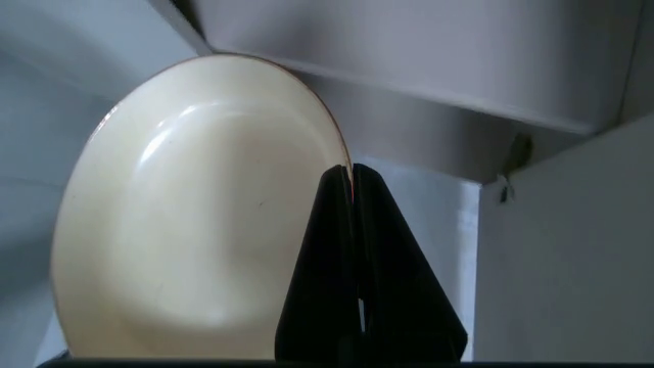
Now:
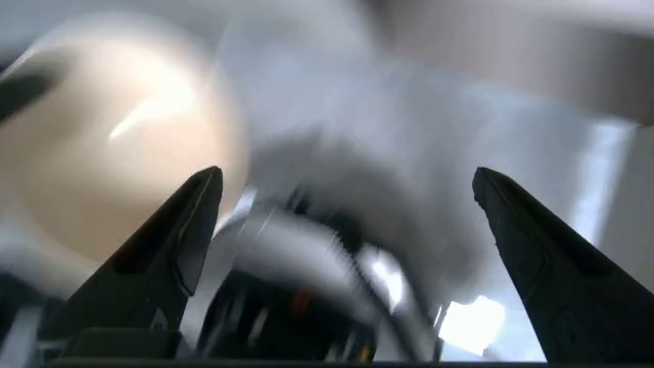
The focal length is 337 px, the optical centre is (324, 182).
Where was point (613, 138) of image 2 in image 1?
[479, 195]
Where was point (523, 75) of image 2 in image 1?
[393, 141]
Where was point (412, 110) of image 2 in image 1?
hidden
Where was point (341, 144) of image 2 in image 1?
hidden
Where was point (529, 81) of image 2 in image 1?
[398, 146]
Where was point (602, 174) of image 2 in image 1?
[476, 226]
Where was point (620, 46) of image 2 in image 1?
[461, 118]
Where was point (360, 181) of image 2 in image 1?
hidden
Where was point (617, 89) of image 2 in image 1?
[465, 151]
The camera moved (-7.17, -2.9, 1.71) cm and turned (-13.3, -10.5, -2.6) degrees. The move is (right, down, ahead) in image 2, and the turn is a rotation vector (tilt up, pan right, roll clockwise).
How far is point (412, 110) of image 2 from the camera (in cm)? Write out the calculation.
In image 1: hidden, so can't triangulate
Depth: about 67.9 cm
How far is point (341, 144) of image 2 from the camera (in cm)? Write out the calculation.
In image 1: hidden, so can't triangulate
Depth: about 73.5 cm
